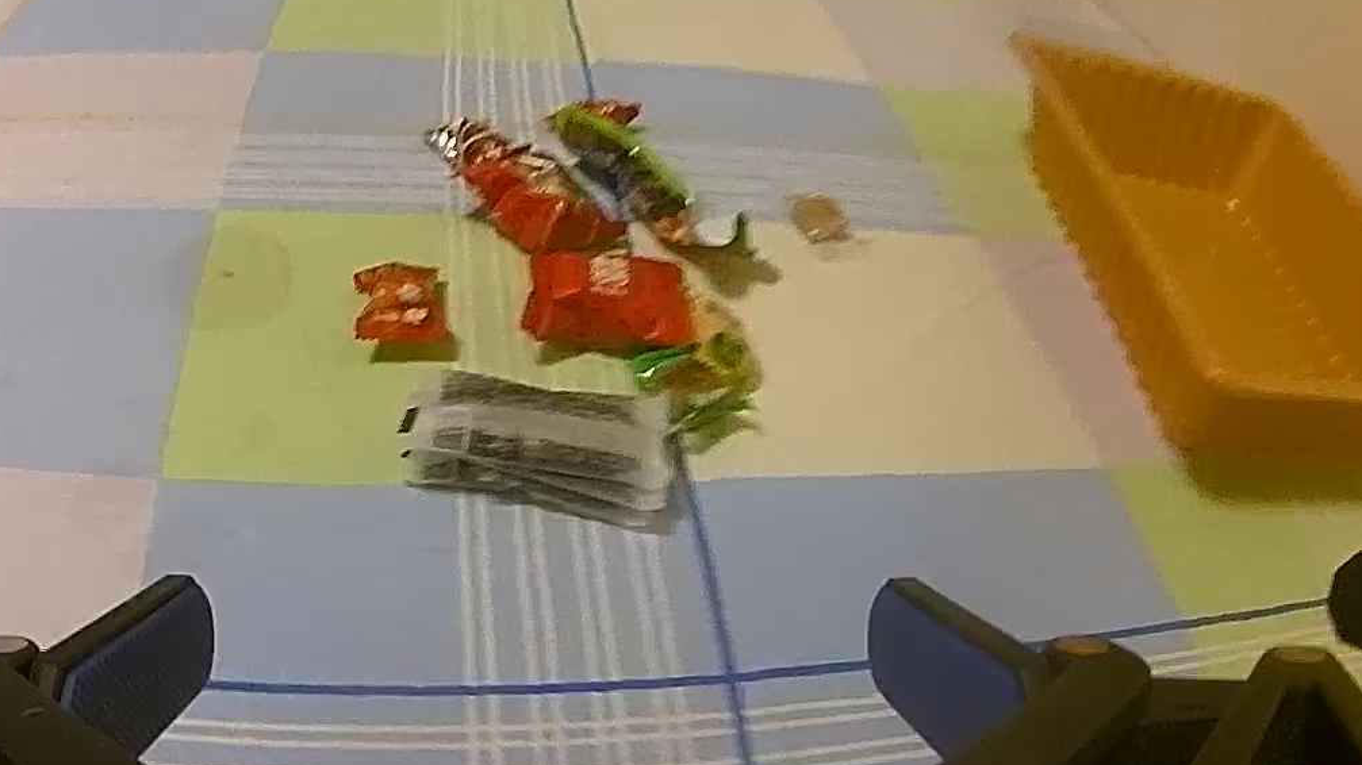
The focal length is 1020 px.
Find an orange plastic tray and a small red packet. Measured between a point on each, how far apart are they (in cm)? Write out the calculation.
Orange plastic tray: at (1272, 318), depth ~ 43.2 cm
Small red packet: at (587, 299), depth ~ 36.5 cm
Difference across the image ~ 36.9 cm
Depth difference = 43.2 - 36.5 = 6.7 cm
Distance = sqrt(difference across the image**2 + depth difference**2) = sqrt(36.9**2 + 6.7**2) = 37.5 cm
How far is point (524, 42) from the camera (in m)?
0.56
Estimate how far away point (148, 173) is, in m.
0.43
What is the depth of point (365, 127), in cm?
47.3
